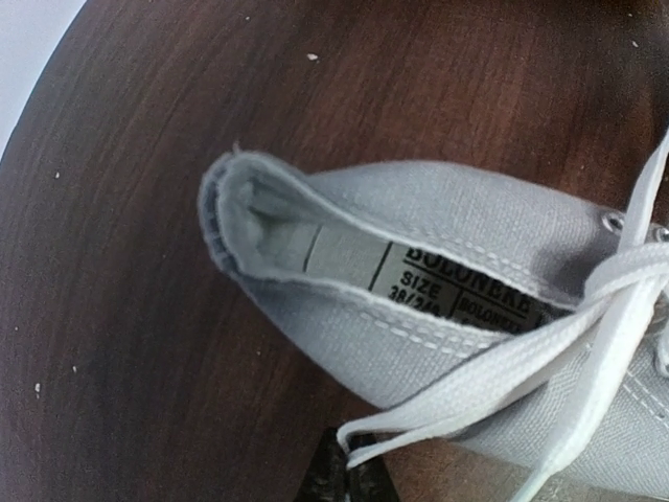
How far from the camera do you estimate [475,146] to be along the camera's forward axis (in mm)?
116

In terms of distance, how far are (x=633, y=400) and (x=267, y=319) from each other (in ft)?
0.394

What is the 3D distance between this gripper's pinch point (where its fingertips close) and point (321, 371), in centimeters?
3.1

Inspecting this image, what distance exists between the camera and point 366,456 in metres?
0.076

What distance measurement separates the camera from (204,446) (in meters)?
0.127

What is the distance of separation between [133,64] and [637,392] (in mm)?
276

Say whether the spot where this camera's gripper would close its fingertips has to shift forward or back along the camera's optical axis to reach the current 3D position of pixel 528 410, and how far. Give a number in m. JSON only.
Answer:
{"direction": "back", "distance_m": 0.027}

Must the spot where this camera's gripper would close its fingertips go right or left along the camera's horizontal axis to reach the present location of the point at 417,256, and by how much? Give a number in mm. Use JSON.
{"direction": "right", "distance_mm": 19}

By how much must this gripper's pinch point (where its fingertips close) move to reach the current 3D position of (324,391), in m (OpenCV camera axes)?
(-0.008, -0.007, 0.025)

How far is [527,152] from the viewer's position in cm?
11.1

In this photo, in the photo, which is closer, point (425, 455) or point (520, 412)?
point (520, 412)

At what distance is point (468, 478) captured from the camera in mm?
102

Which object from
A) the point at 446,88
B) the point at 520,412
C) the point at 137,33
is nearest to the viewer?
the point at 520,412

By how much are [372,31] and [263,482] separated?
0.634ft

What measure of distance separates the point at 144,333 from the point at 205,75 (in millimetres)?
126

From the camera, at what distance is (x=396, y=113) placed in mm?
124

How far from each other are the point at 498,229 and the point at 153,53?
0.686 ft

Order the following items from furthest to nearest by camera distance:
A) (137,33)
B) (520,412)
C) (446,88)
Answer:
(137,33), (446,88), (520,412)

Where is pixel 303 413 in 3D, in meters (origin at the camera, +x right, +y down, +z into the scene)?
(-0.014, 0.055, 0.119)

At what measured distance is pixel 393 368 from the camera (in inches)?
3.09

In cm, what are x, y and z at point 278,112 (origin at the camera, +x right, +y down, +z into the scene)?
(-2.7, -6.2, 13.6)

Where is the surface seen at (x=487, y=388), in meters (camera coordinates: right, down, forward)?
(0.030, 0.026, 0.066)

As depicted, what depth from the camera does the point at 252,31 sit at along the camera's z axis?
14.7 cm

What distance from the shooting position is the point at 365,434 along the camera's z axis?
85mm

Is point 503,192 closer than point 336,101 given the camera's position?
Yes

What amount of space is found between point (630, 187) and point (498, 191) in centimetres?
7.7

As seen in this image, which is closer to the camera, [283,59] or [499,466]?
[499,466]
